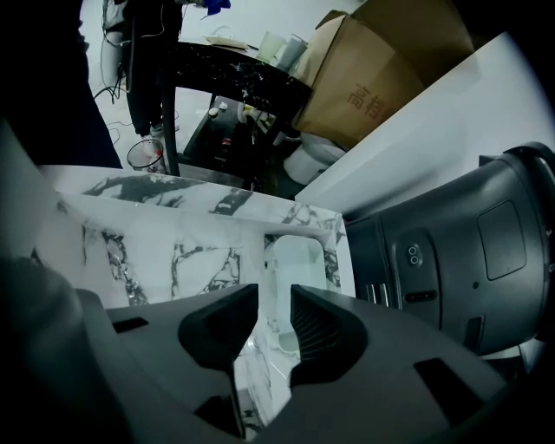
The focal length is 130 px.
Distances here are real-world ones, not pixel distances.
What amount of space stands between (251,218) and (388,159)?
1.635 ft

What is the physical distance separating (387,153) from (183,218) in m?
0.581

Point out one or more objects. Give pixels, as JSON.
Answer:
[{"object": "soap dish", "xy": [299, 256]}, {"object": "dark grey machine", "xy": [468, 244]}]

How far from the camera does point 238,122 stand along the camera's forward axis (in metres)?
0.797

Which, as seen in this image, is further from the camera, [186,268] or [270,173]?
[270,173]

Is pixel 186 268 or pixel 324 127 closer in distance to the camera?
pixel 186 268

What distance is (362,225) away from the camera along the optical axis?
438 mm

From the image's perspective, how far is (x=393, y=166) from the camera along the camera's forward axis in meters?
0.363

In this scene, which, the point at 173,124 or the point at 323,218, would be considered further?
the point at 173,124

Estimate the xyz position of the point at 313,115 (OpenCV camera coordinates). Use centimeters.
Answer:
(13.7, -39.6, 41.0)

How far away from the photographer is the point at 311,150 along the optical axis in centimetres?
70.0

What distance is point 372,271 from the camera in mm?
350

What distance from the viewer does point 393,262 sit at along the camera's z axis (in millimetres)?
299

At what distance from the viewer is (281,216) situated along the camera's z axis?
0.131m

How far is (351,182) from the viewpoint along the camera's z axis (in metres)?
0.469

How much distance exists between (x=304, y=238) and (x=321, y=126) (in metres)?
0.514

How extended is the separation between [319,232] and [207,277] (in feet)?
0.698

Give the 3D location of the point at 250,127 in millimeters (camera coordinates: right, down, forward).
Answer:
(-197, -673, 829)
